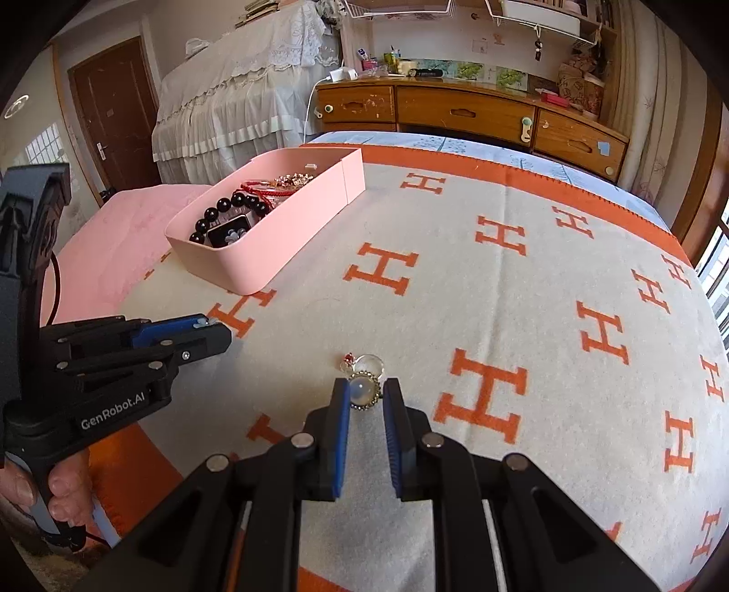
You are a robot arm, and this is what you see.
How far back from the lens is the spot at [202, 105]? Close to 40.3 in.
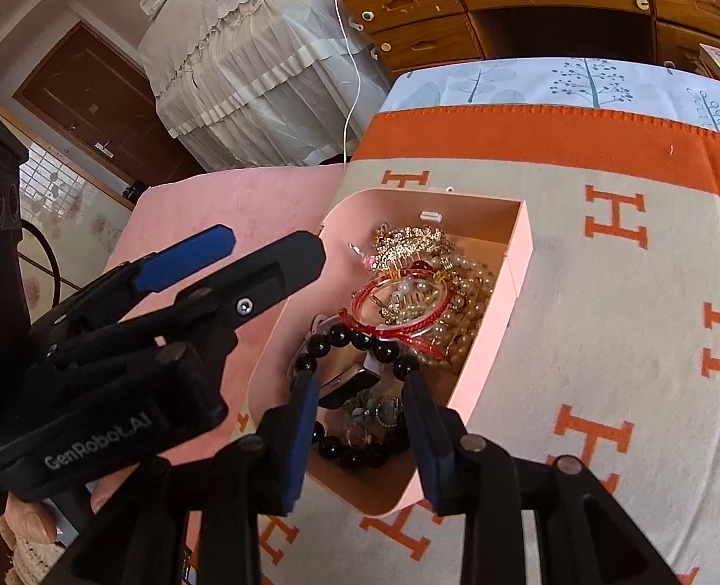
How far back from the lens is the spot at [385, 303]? Close to 8.8 in.
